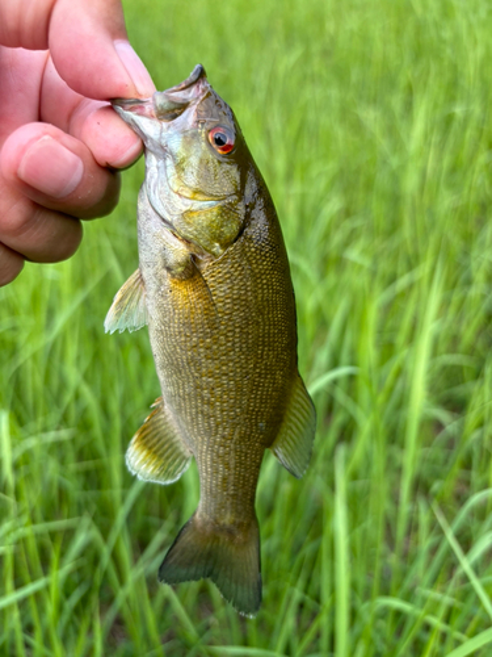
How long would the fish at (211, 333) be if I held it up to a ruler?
Probably 0.150 m.
